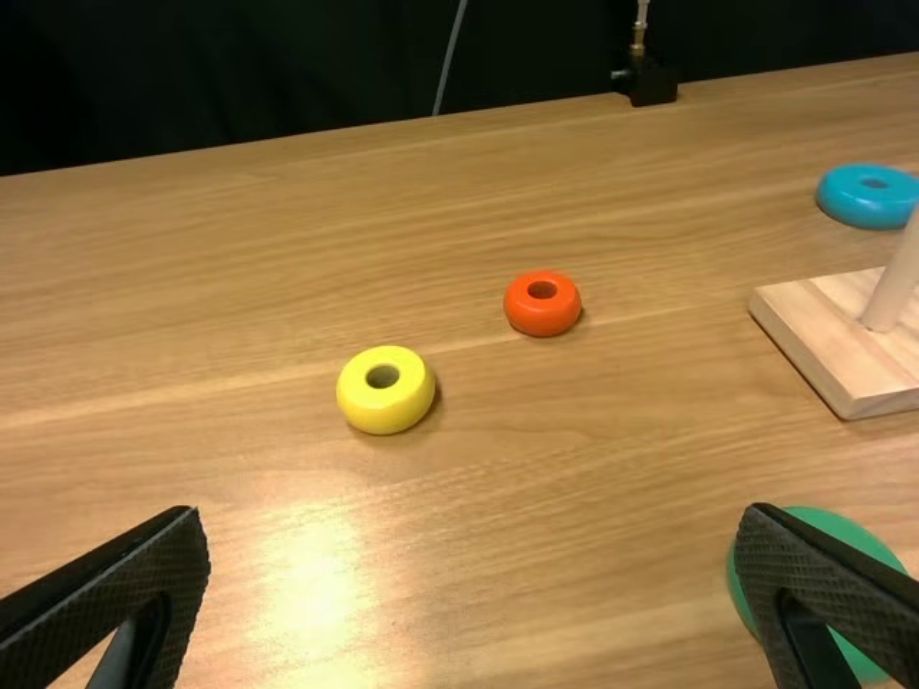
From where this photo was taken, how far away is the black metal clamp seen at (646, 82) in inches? 21.5in
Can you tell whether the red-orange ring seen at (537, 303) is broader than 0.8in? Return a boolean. true
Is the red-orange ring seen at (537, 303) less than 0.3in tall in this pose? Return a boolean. false
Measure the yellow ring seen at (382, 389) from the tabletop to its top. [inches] 0.8in
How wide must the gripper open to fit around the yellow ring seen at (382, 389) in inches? 1.8in
